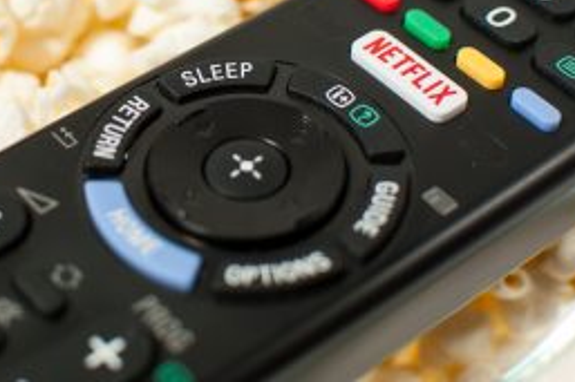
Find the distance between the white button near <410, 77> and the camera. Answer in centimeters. 25.3 centimeters
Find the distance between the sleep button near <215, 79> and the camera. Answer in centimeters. 25.3 centimeters
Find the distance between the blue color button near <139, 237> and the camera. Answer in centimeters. 23.6 centimeters
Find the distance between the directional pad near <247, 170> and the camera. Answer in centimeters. 24.2 centimeters
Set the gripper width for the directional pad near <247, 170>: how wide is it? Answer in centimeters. 2.3 centimeters
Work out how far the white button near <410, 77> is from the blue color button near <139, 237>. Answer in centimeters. 4.1 centimeters
